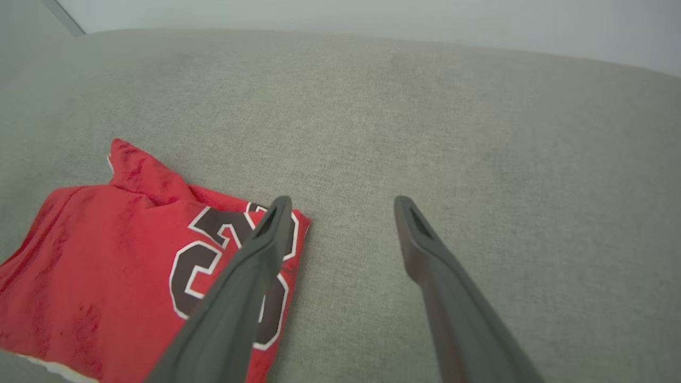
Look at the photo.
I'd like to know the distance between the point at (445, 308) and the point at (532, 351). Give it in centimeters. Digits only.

15.1

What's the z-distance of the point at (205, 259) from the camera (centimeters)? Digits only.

16.4

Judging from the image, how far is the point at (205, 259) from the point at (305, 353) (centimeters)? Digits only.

9.0

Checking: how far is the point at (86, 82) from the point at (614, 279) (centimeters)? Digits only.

62.7

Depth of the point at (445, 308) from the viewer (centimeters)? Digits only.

6.6

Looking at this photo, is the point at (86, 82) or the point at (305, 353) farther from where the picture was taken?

point at (86, 82)

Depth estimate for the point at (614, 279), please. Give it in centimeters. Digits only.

17.4

